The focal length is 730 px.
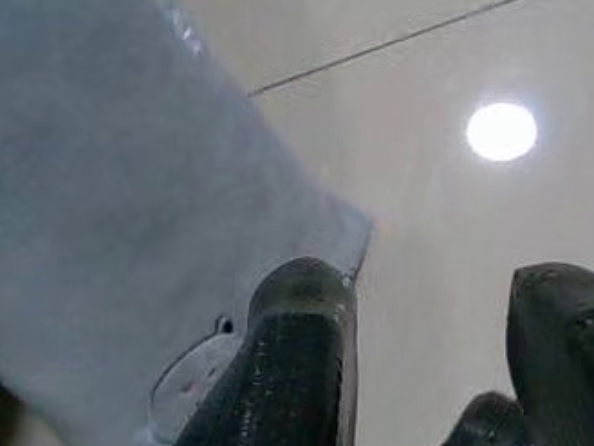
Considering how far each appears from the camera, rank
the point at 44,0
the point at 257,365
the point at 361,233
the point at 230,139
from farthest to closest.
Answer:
the point at 361,233 → the point at 230,139 → the point at 44,0 → the point at 257,365

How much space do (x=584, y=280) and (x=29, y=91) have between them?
289 mm

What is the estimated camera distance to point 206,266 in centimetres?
40.0

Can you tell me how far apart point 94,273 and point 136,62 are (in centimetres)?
10.3

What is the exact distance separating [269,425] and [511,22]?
69.9cm

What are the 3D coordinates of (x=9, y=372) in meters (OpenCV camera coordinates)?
(-0.135, 0.071, 0.363)

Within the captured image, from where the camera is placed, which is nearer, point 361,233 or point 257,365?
point 257,365

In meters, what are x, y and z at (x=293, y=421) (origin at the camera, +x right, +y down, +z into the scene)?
(0.000, 0.017, 0.063)

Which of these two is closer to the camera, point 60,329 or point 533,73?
point 60,329

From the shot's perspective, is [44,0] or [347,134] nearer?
[44,0]

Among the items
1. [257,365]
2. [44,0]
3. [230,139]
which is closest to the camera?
[257,365]

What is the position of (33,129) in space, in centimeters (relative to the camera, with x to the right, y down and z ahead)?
(-11.2, -4.0, 32.9)

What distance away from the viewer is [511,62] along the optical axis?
26.31 inches

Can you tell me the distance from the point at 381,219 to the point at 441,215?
1.91 inches

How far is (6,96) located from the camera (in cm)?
32.0

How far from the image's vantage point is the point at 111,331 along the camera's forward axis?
371mm

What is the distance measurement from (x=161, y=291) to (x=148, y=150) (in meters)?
0.07

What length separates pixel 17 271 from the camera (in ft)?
1.11

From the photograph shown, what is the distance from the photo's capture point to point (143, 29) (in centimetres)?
37.2

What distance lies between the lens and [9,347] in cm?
35.4

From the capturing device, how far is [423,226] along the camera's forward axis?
1.917 ft

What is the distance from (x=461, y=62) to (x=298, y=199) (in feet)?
0.90

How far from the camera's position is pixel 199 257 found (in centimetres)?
39.6
